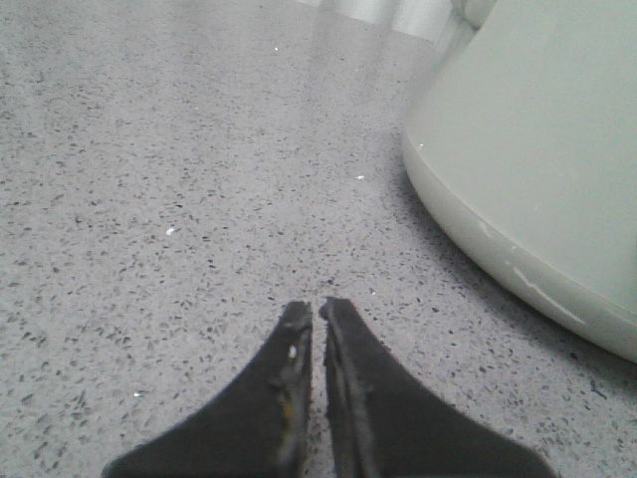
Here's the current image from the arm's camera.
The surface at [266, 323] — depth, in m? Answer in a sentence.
The z-distance from the camera to the surface at [266, 323] is 0.180 m.
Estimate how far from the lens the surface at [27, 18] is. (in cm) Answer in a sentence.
The camera sees the surface at [27, 18] at a depth of 35.0 cm.
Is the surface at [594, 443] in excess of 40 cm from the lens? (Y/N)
N.
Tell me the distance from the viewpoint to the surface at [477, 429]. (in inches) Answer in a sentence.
The estimated depth of the surface at [477, 429] from the camera is 2.6 in.
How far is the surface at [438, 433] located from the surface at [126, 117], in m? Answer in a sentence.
In the real scene, the surface at [438, 433] and the surface at [126, 117] are separated by 0.257 m, point to point.
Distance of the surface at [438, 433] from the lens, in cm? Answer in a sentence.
The surface at [438, 433] has a depth from the camera of 6.4 cm.
